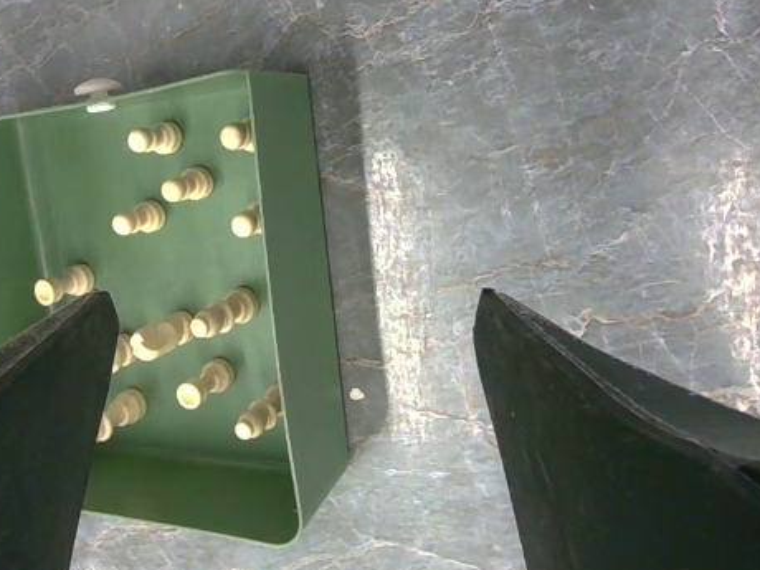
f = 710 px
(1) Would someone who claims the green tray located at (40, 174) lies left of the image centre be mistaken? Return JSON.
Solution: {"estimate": "no"}
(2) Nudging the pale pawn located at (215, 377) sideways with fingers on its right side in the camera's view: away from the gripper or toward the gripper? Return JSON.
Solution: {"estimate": "away from the gripper"}
